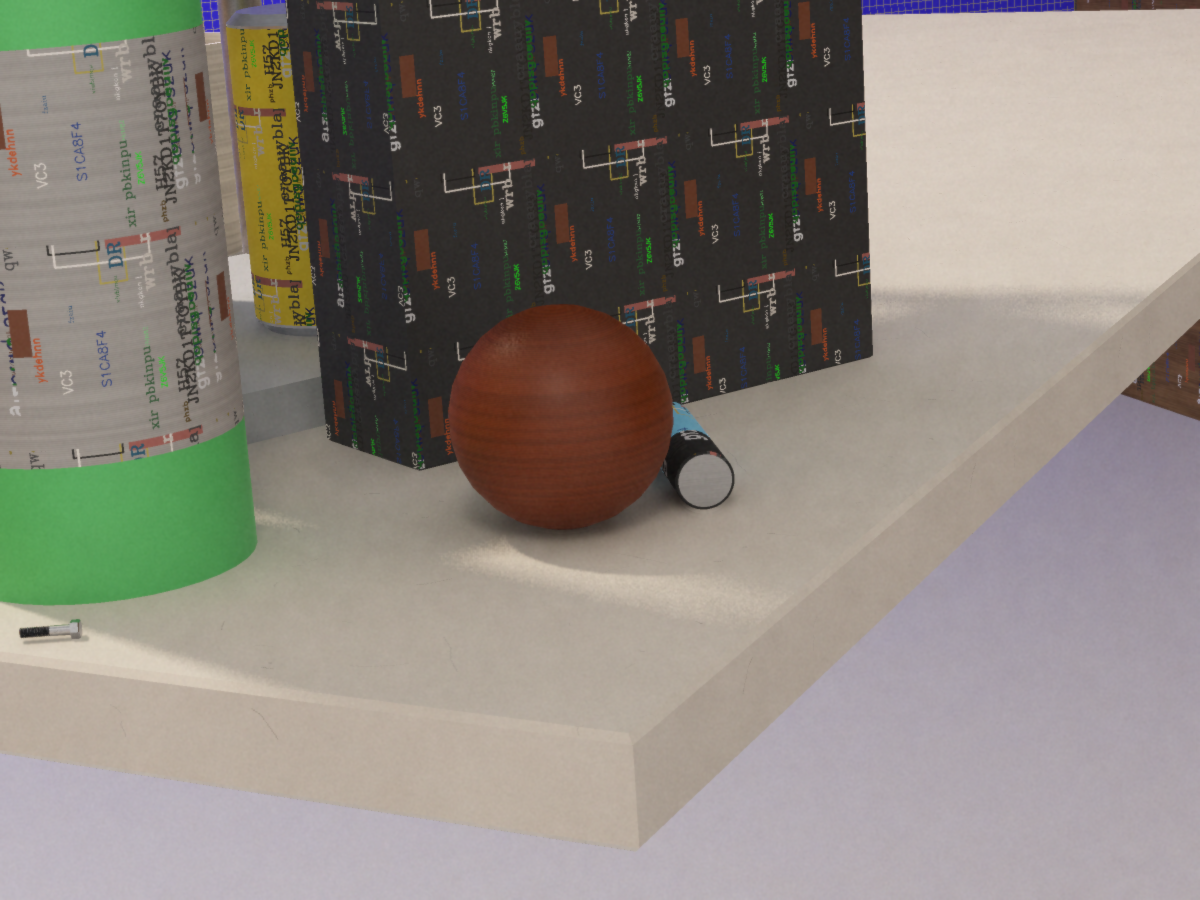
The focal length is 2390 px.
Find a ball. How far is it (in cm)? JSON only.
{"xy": [560, 416], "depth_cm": 67.5}
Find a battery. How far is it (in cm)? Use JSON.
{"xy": [696, 463], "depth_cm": 71.9}
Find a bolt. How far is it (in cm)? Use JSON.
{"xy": [54, 630], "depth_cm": 64.3}
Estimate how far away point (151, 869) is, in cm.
253.5
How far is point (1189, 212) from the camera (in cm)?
114.5
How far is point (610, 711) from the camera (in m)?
0.569
